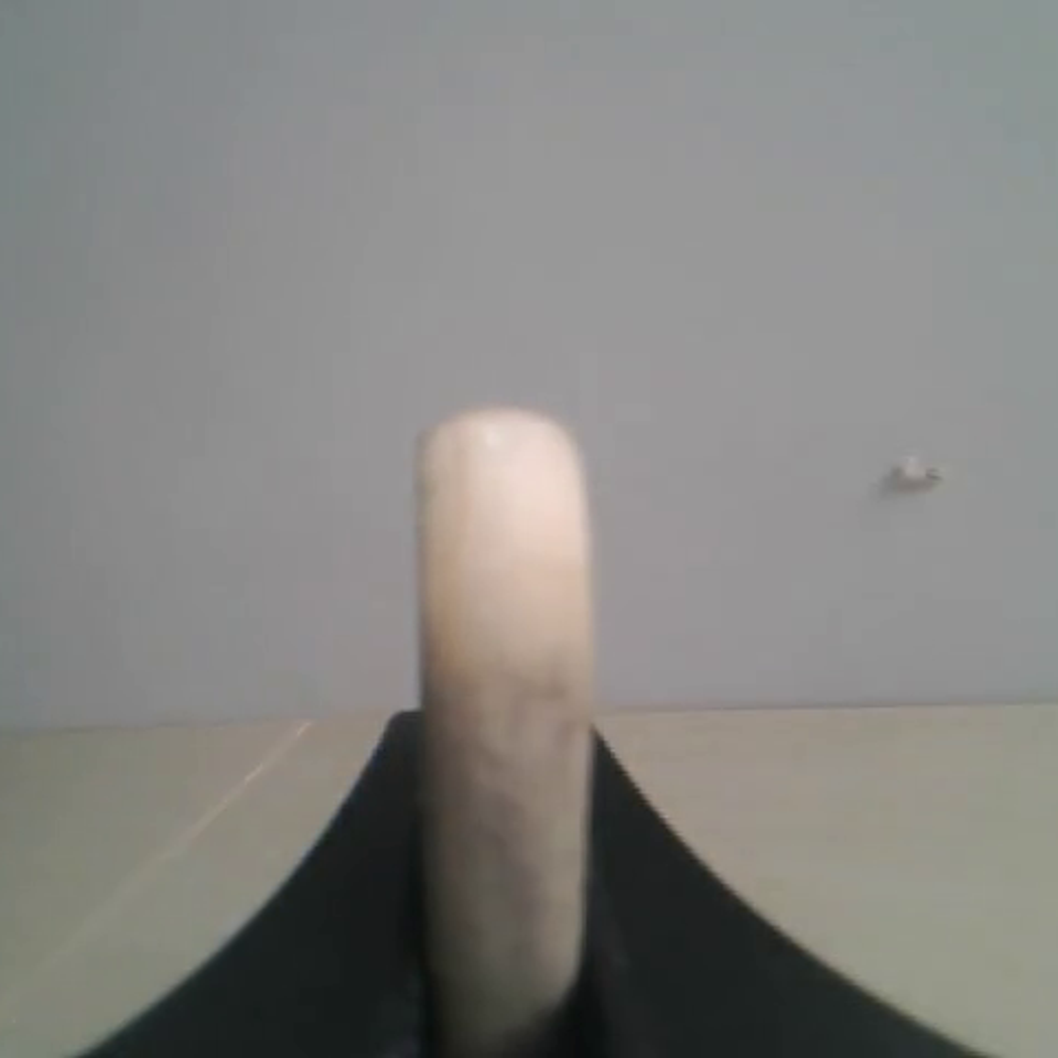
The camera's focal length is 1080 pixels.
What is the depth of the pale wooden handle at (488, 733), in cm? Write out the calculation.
Physical size ≈ 1.1 cm
Edges: (424, 735), (589, 732)
Apparent size = √((589 − 424)² + (735 − 732)²) = 165 px
Distance = focal length × physical size / apparent size = 1080 × 1.1 / 165 = 7.2 cm
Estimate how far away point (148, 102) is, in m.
0.657
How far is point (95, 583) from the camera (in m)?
0.943
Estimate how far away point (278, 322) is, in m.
0.686
